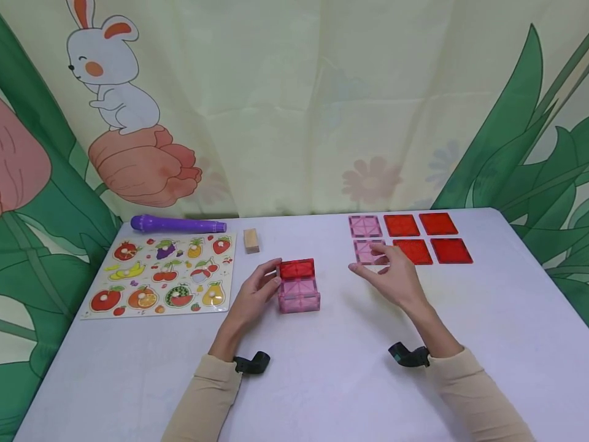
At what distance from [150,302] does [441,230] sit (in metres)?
0.696

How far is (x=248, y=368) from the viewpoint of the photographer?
1.557 ft

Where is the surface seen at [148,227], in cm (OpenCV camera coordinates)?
(-36.7, 1.9, 71.8)

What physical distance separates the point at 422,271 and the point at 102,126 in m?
0.732

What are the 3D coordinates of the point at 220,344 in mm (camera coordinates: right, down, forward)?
(-122, 227, 475)

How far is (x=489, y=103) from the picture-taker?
56.3 centimetres

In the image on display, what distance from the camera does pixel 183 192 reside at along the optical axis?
0.724 metres

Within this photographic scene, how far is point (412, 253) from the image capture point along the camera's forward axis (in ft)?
2.187

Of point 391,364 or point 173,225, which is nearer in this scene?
point 391,364

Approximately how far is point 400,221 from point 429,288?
20.4 cm

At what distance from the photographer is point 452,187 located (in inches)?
28.69

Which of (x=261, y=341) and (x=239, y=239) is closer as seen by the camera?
(x=261, y=341)

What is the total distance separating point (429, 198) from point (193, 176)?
0.608 metres

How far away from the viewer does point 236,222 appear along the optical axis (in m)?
0.748

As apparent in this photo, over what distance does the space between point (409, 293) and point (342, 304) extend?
0.173m

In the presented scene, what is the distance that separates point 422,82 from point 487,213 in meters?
0.430

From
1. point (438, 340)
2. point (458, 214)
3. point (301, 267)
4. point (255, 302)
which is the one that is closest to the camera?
point (438, 340)

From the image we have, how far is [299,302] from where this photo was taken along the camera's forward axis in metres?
0.556

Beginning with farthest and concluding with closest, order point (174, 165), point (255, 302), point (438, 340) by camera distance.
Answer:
1. point (174, 165)
2. point (255, 302)
3. point (438, 340)

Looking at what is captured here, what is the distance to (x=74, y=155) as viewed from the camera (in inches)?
24.85

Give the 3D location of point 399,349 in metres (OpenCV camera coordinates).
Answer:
(0.171, 0.230, 0.464)

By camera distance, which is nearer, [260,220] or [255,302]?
[255,302]

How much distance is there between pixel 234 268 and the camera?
655 millimetres
